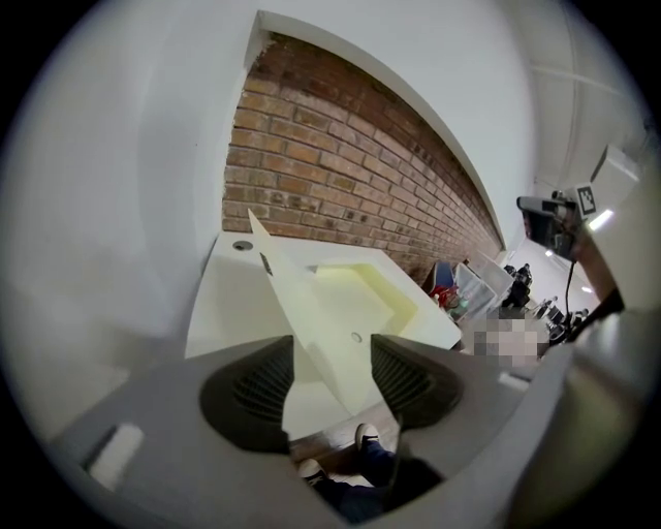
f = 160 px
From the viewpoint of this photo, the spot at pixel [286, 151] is 0.43 m away.
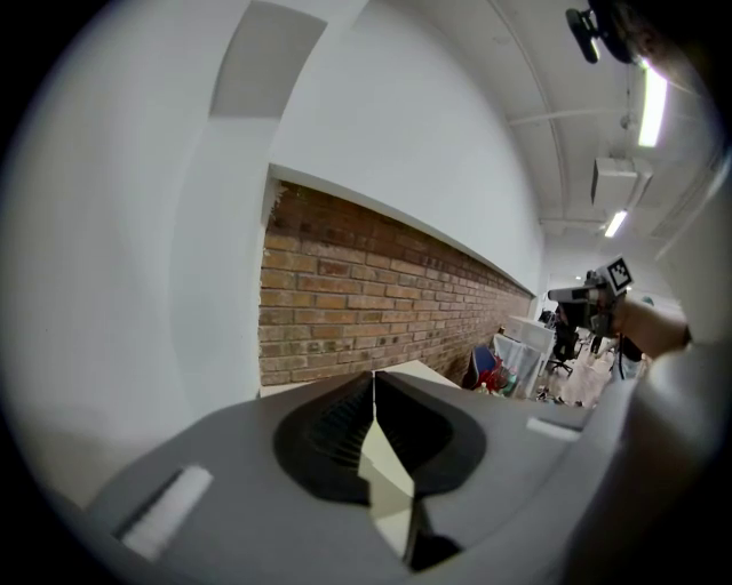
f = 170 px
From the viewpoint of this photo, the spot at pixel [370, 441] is 0.39 m away.
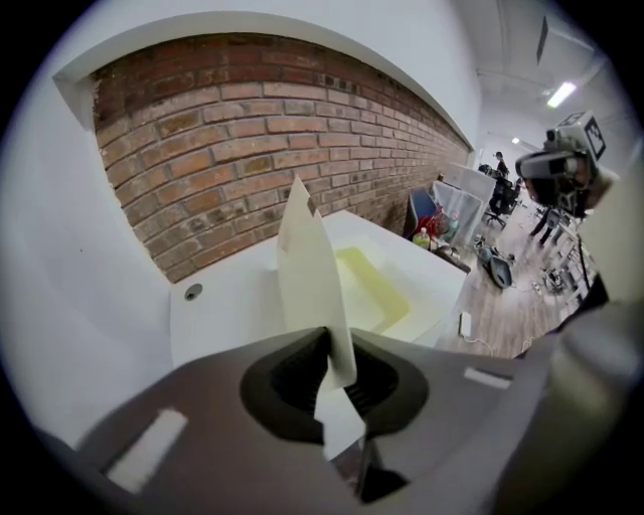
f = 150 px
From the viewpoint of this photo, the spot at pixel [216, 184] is 0.36 m away.
